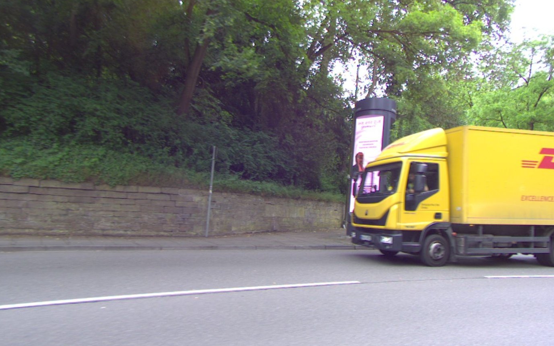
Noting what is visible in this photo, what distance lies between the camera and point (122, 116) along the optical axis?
13.1 metres

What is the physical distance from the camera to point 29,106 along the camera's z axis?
11735mm

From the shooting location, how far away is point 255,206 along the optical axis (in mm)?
15380

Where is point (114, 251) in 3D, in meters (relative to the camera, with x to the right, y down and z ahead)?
(-3.58, 1.66, 8.53)

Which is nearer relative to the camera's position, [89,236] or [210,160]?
[89,236]

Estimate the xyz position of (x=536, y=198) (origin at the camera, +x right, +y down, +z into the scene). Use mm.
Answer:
(6393, 611, 10098)

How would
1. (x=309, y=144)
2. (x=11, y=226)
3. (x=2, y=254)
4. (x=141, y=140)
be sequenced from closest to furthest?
(x=2, y=254)
(x=11, y=226)
(x=141, y=140)
(x=309, y=144)

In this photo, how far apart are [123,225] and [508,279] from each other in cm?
1009

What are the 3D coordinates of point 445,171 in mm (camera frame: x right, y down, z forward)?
(4193, -10, 10153)

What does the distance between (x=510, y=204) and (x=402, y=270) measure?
368 cm

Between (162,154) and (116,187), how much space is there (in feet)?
6.12

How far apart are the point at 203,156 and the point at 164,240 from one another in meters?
5.29

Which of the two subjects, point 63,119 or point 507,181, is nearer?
point 507,181

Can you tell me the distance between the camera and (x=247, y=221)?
585 inches

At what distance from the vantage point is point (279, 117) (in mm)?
18256

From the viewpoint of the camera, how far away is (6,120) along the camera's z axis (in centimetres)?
1197

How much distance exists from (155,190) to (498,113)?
43.0 metres

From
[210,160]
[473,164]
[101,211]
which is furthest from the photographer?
[210,160]

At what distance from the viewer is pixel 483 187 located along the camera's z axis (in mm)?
9663

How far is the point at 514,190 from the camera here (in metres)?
9.90

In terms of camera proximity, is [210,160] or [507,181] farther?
[210,160]

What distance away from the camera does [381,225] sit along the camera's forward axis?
34.4 ft

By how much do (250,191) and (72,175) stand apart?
631cm
